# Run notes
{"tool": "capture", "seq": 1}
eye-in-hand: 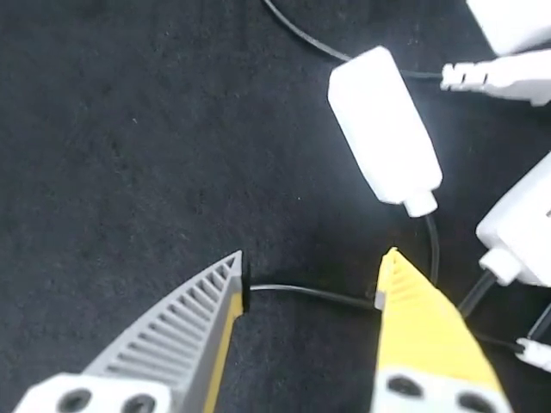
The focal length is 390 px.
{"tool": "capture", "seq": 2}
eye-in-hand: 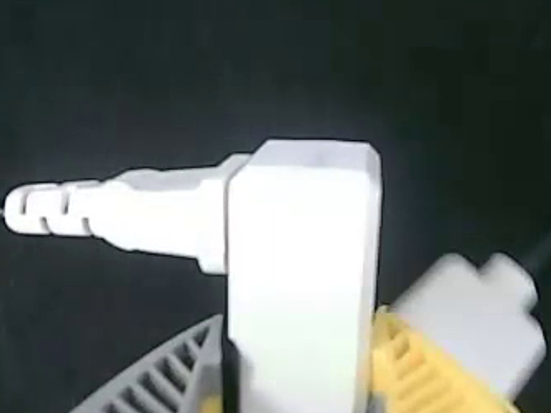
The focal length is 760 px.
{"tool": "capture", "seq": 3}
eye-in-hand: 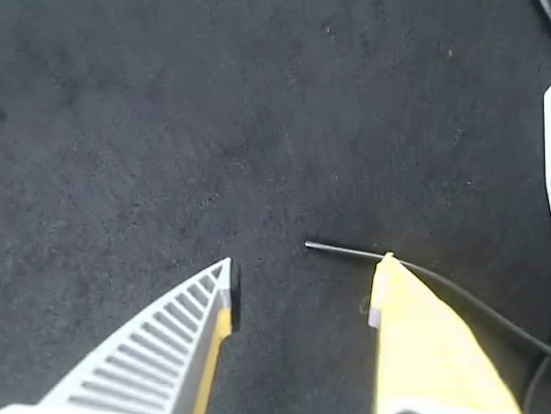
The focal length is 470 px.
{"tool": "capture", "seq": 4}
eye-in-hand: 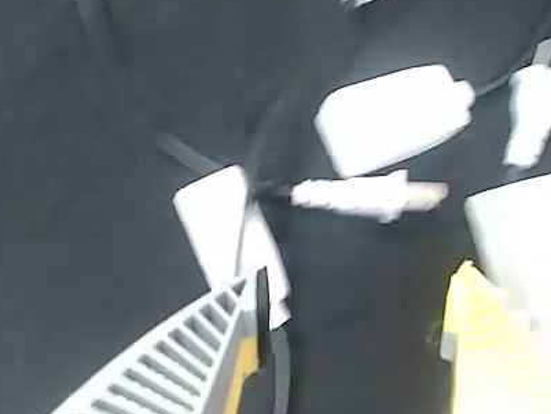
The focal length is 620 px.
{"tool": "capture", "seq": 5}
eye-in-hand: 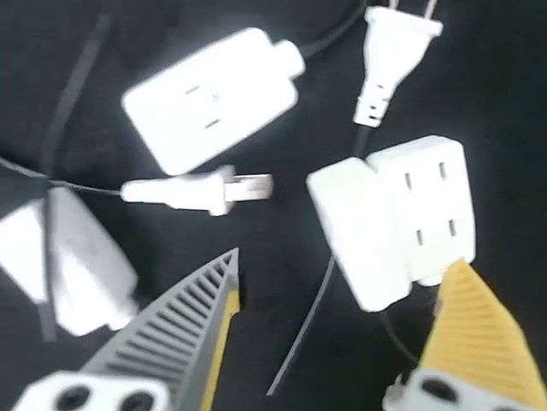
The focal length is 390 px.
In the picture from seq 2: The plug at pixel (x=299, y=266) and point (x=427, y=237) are 0.078 m apart.
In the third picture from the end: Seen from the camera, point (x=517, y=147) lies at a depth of 0.175 m.
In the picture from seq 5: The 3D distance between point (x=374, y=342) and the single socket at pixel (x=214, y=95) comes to 0.127 m.
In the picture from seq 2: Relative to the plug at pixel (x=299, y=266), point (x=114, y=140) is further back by 0.086 m.
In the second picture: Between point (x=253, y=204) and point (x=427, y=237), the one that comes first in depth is point (x=253, y=204).
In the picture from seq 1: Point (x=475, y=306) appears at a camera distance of 0.142 m.
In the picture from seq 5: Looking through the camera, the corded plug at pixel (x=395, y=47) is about 0.128 m away.
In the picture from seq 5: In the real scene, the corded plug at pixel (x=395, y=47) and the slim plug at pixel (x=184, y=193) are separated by 0.085 m, point to point.
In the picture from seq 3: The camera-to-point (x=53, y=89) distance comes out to 0.181 m.
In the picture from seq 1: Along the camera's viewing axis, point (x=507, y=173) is 0.148 m out.
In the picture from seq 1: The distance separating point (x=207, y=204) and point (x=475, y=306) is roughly 0.107 m.
